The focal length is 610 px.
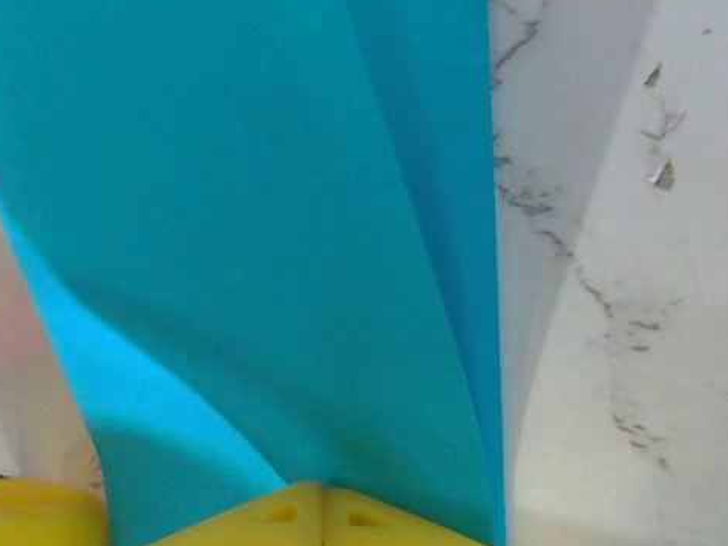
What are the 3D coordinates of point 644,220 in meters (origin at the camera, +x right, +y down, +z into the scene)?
(0.029, -0.006, 0.065)

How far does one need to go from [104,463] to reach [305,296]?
76 millimetres

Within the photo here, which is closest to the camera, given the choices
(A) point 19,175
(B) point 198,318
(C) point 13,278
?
(B) point 198,318

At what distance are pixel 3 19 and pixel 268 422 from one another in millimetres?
102

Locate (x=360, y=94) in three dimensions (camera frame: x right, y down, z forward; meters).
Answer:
(-0.001, -0.023, 0.080)

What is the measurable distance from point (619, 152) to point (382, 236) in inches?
1.18

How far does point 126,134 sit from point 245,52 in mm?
33

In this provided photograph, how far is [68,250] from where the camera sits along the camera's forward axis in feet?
0.41

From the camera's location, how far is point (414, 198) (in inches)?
3.08

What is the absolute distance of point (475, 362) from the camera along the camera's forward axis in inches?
3.00

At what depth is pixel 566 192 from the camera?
70 mm

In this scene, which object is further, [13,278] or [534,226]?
[13,278]

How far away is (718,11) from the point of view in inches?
2.37

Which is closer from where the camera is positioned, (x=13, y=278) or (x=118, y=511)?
(x=118, y=511)

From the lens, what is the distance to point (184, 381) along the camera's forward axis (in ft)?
0.36

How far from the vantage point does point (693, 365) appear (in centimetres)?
6.3

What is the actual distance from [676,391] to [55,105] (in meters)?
0.12

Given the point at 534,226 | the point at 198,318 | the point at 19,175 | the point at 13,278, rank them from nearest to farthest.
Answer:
the point at 534,226 → the point at 198,318 → the point at 19,175 → the point at 13,278

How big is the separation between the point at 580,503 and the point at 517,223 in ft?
0.11

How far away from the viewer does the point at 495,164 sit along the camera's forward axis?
7.5cm

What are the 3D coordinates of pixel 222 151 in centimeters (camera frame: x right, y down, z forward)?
(-2.3, -1.9, 9.6)

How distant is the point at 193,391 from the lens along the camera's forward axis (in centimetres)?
10.9
